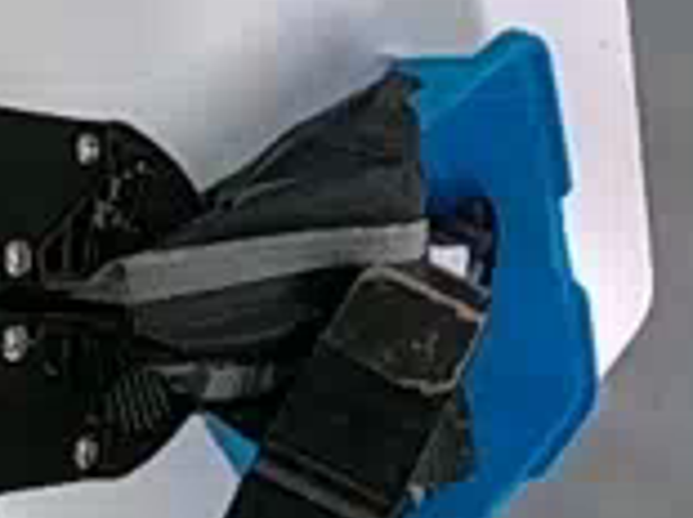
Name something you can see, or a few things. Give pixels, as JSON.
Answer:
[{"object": "pouch", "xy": [288, 225]}]

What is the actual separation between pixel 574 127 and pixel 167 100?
0.326 metres

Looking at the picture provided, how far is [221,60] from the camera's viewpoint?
0.433 metres

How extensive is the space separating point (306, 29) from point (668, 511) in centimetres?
349.6

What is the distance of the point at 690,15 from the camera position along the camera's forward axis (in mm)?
2350

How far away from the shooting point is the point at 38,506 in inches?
17.32

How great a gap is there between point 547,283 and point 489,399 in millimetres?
97

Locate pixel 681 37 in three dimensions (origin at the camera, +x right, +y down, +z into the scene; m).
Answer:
(0.847, -0.563, 2.364)

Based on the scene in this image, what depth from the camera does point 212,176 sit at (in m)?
0.448

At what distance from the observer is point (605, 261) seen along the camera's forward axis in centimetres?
75.7

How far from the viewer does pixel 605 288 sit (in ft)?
2.543

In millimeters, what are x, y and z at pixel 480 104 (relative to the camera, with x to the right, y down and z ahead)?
(71, -80, 502)

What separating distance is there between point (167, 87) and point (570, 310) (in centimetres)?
29.6

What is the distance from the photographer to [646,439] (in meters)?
3.106

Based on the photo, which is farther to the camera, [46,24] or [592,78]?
[592,78]

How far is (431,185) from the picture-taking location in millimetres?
569

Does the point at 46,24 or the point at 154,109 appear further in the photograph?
the point at 154,109
